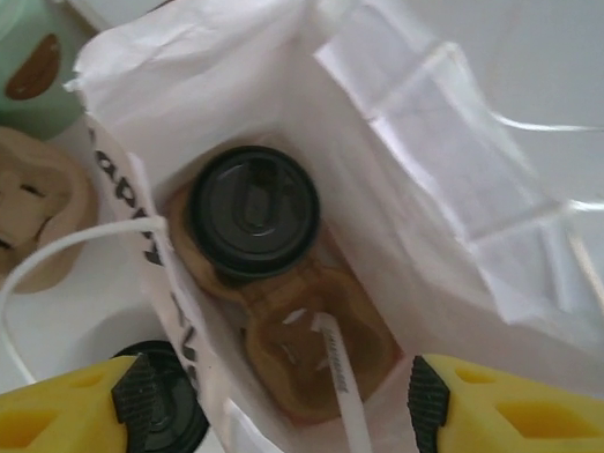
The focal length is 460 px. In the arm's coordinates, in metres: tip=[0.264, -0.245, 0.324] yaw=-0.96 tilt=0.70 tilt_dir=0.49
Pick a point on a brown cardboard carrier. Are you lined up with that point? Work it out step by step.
Brown cardboard carrier: at (300, 336)
Going straight down, the gripper lands at: (245, 337)
Gap right in the image ≈ 0.047 m
Gap up in the image ≈ 0.000 m
Image right, in the arm's axes = (cos(yaw), sin(yaw)) = (cos(-0.96), sin(-0.96)) = (0.574, -0.819)
Image up, in the arm's axes = (-sin(yaw), cos(yaw)) = (0.819, 0.574)
Move = gap right * image right + gap up * image up = 0.047 * (0.574, -0.819) + 0.000 * (0.819, 0.574) = (0.027, -0.038) m
New position = tip + move = (0.264, -0.245) + (0.027, -0.038) = (0.291, -0.283) m
Distance to move = sqrt(0.027^2 + (-0.038)^2) = 0.047 m
Lined up (within 0.02 m)? 0.047 >= 0.02, so no
